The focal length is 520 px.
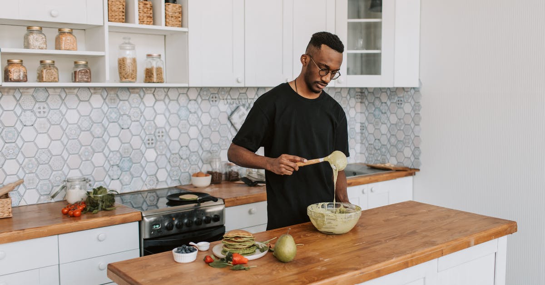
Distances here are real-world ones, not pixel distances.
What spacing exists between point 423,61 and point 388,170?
961 mm

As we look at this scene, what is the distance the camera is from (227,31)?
3.53 meters

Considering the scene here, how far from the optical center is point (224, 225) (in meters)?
3.29

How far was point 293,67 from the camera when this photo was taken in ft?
12.7

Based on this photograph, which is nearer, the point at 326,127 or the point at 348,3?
the point at 326,127

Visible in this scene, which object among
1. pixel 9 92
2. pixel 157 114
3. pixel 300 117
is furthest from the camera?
pixel 157 114

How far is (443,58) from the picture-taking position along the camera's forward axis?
162 inches

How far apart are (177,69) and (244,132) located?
46.3 inches

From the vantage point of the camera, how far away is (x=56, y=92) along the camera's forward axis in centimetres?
327

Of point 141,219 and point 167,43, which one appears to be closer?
point 141,219

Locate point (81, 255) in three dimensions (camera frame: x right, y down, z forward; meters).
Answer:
(-1.02, 0.60, 2.77)

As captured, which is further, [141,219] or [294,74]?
[294,74]

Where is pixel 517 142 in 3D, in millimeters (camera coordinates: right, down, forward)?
(1724, -3, 3646)

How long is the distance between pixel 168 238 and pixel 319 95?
1.22 metres

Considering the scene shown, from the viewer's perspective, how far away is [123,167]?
3.59 m

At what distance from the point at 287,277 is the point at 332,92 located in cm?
308

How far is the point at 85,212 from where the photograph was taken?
2938 mm

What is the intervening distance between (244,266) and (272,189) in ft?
2.59

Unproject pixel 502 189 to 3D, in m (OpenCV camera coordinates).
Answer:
(1.67, 0.34, 3.76)

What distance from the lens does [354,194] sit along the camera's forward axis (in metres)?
4.04

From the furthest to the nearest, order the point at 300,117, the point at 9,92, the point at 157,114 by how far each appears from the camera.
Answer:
the point at 157,114 > the point at 9,92 > the point at 300,117

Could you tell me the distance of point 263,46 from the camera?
372 cm

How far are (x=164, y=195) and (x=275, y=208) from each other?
119cm
